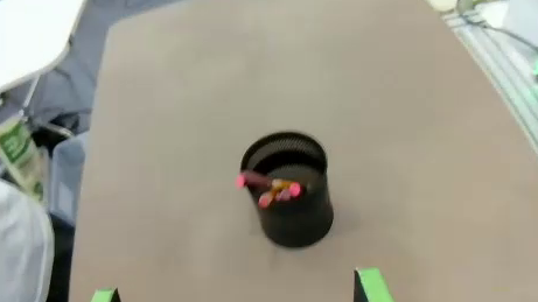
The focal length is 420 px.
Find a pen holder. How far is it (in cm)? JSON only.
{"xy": [291, 156], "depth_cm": 42.3}
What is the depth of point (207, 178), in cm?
53.2
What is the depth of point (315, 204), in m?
0.385
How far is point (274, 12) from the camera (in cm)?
71.1
